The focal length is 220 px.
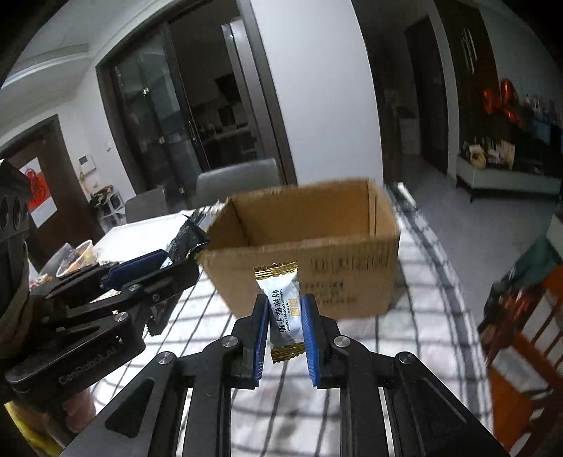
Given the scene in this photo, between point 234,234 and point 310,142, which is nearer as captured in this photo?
point 234,234

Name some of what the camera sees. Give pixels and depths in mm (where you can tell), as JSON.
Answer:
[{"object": "bowl", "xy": [79, 258]}, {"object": "orange wooden chair", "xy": [520, 337]}, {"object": "box", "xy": [305, 225], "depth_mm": 367}]

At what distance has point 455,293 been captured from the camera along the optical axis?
261 mm

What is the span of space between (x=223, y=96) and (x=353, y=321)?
384.0 centimetres

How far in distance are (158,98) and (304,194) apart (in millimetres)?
1785

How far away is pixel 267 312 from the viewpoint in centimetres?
11.1

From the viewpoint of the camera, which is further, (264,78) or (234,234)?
(264,78)

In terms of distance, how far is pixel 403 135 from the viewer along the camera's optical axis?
2.680 meters

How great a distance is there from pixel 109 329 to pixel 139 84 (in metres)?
2.118

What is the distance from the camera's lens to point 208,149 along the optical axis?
3.260m

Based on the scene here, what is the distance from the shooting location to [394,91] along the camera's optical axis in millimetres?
2479

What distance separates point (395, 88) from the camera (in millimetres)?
2438

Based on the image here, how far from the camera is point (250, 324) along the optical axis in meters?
0.091

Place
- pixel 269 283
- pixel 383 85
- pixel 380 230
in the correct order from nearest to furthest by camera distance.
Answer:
pixel 269 283
pixel 380 230
pixel 383 85

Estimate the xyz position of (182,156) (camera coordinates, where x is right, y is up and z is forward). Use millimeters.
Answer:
(-864, 718, 1580)

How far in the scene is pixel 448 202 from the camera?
64.77 inches

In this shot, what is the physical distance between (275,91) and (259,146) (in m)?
0.514

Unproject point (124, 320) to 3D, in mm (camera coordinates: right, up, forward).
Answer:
(-66, -33, 67)
